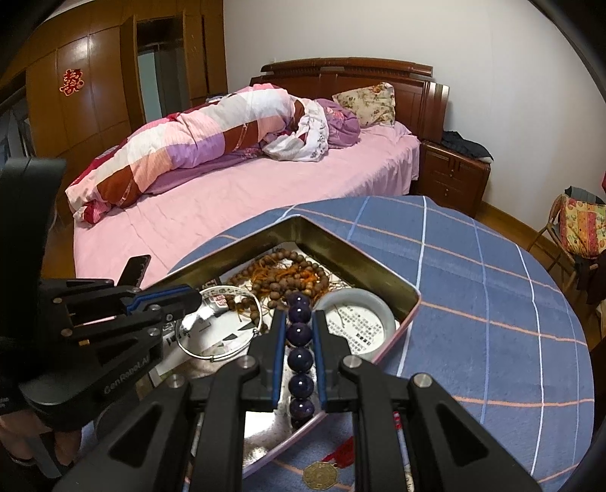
Operator: please estimate depth for the blue checked cloth located at (x=492, y=303)
Robot: Roughly 18.7 cm.
Operator: camera to the printed paper located at (x=360, y=326) distance pls
Robot: Roughly 18.8 cm.
Operator: From where this photo was taken, how far away is point (x=331, y=352)?
Robot: Roughly 7.9 cm.
Operator: Nearer to camera: point (x=175, y=192), or point (x=444, y=182)?
Robot: Point (x=175, y=192).
Operator: How far is point (x=168, y=94) from where the picture was taken?
Robot: Roughly 222.8 cm.
